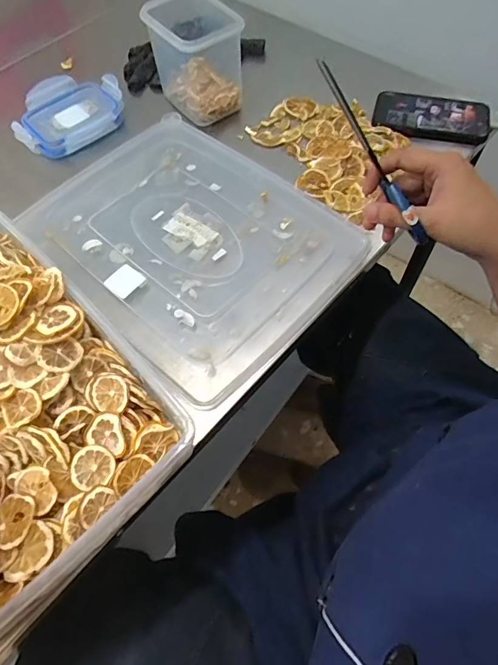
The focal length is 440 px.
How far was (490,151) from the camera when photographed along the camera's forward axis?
1.985 feet

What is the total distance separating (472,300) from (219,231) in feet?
3.531

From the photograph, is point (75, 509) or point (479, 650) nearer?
point (479, 650)

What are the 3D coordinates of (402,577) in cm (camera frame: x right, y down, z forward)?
(9.1, 14.4, 25.7)

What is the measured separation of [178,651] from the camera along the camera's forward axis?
425 mm

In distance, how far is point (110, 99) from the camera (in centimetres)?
62.4

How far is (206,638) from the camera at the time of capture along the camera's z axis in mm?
429

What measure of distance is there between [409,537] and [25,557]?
281 millimetres

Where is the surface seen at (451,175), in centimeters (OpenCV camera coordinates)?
(17.1, -13.2, 36.7)

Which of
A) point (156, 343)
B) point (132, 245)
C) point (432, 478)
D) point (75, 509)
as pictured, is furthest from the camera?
point (132, 245)

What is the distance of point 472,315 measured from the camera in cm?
130.2

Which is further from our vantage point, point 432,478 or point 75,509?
point 75,509

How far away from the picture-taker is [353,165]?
0.545m

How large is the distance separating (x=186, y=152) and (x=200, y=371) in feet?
1.035

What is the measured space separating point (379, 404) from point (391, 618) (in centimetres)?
33.9

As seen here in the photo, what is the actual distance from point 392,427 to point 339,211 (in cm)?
26.9

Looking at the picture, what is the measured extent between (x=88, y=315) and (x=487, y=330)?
1.196 m

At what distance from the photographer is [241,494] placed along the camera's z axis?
1066 mm

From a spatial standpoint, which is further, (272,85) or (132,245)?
(272,85)

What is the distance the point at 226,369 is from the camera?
16.96 inches

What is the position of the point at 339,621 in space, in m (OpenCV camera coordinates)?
(0.057, 0.182, 0.275)

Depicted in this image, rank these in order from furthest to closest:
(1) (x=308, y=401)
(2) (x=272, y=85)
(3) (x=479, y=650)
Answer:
(1) (x=308, y=401), (2) (x=272, y=85), (3) (x=479, y=650)

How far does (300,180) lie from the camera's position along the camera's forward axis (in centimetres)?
55.0
